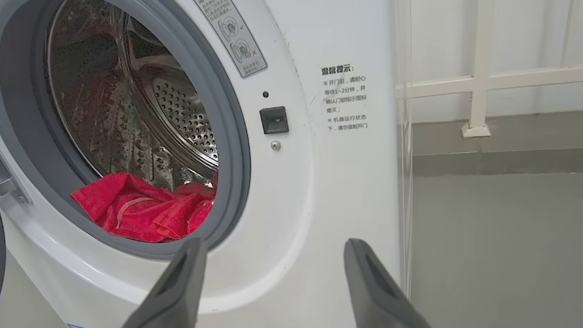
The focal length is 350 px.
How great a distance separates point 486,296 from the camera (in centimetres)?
61.6

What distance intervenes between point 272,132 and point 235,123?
3.3cm

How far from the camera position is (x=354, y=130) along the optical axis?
248 mm

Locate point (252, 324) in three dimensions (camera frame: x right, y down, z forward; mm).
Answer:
(-46, 188, 389)

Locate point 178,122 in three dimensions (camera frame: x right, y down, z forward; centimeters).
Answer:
(-22.9, -8.2, 69.5)

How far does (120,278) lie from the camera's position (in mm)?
455

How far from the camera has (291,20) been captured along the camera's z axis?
0.747 ft

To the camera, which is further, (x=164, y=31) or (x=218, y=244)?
(x=218, y=244)

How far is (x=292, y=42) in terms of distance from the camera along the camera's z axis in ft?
0.764

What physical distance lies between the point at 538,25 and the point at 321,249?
0.890m

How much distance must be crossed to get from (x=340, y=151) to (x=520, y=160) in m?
0.854

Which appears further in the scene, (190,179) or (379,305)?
(190,179)

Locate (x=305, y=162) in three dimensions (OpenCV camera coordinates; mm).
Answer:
(11, 0, 288)

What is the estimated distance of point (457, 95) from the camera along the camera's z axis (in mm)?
1005

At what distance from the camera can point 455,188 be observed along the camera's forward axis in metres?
0.946

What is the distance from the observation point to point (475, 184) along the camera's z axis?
942mm

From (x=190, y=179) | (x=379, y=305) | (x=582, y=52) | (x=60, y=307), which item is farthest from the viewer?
(x=582, y=52)

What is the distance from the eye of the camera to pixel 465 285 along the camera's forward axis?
64.8cm

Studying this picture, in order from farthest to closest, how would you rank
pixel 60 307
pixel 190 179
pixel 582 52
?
pixel 582 52
pixel 190 179
pixel 60 307

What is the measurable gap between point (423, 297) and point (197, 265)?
65.0 centimetres

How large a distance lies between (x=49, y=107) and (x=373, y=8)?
412 millimetres

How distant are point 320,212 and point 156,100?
51.7 cm

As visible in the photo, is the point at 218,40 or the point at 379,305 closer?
the point at 379,305
